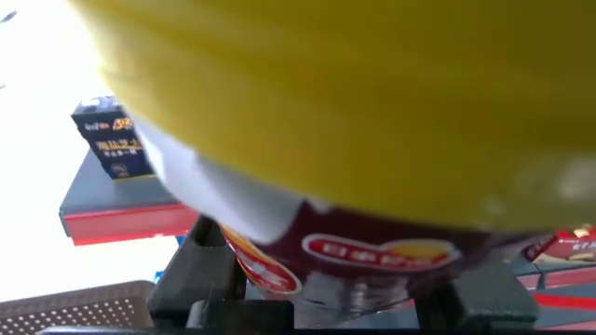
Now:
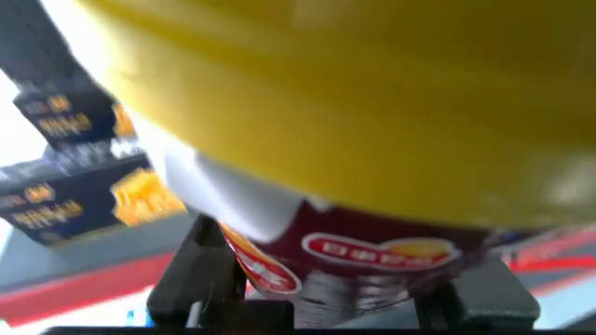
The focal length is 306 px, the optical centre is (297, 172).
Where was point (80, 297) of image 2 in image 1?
[134, 227]
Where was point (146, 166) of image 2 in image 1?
hidden
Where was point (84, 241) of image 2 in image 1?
[144, 179]
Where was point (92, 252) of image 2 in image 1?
[151, 189]
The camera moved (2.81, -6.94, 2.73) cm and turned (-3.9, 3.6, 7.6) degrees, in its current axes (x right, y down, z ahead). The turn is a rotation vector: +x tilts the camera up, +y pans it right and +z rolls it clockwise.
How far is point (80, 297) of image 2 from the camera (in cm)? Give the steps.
Match in image 1: (134, 227)
Lens distortion: small
With the camera's turn undone = (134, 227) rotated by (3.9, -3.6, -7.6) degrees = (118, 230)
Disparity in y = 230 − 297 = -67 px
Pixels from centre = 230 − 172 = 58 px
Depth = (focal length × move down − pixels from centre × move ahead) / disparity = (306 × (-6.94) − 58 × 2.73) / (-67) = (-2123.64 − 158.34) / (-67) = -2281.98 / (-67) = 34.1 cm
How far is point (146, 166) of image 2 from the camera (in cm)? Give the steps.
Match in image 1: hidden, so can't triangulate
Estimated depth ≈ 30.2 cm
